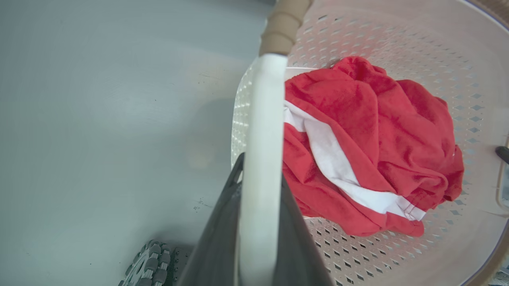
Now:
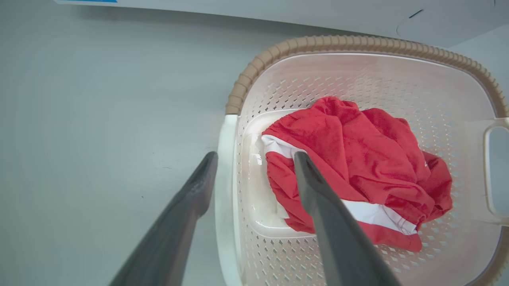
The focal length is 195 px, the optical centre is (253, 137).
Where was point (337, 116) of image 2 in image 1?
moved
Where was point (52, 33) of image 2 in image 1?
out of view
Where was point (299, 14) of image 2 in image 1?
out of view
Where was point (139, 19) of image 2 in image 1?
out of view
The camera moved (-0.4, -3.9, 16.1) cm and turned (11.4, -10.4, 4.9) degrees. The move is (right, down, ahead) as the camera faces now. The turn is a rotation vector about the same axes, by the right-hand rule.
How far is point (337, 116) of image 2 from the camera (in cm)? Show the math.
In image 1: it moved, so can't triangulate
Depth ~ 22.9 cm
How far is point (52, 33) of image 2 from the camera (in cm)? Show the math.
In image 1: out of view, so can't triangulate
Depth ~ 23.3 cm
